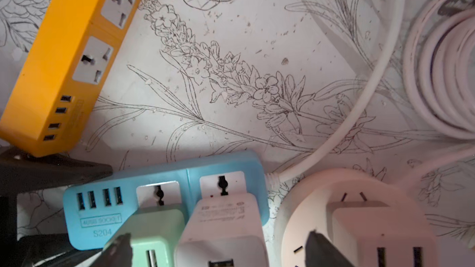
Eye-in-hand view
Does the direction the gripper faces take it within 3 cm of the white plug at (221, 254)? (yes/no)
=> yes
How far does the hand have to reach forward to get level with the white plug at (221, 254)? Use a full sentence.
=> Along where the gripper points, the separation between its tips and the white plug at (221, 254) is 0.4 in.
